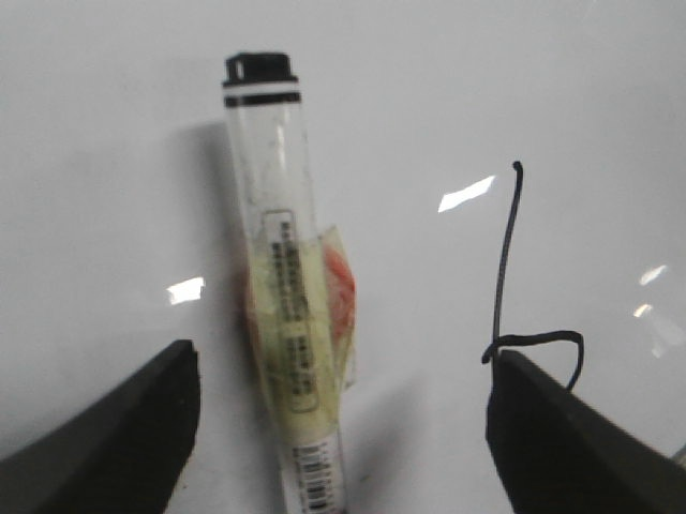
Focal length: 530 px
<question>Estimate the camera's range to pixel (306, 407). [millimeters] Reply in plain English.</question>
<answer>It's about 124 millimetres away.</answer>
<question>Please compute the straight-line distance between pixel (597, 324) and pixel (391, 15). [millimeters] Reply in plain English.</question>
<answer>My estimate is 151 millimetres.</answer>
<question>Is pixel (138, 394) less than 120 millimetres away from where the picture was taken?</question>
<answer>Yes</answer>
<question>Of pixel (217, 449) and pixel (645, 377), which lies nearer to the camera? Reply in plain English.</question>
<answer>pixel (217, 449)</answer>
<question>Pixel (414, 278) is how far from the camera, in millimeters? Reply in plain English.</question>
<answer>Around 167 millimetres.</answer>
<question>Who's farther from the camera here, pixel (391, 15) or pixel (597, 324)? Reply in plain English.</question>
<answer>The more distant is pixel (597, 324).</answer>
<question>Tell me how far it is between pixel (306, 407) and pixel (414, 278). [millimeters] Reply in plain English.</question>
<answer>That's roughly 60 millimetres.</answer>
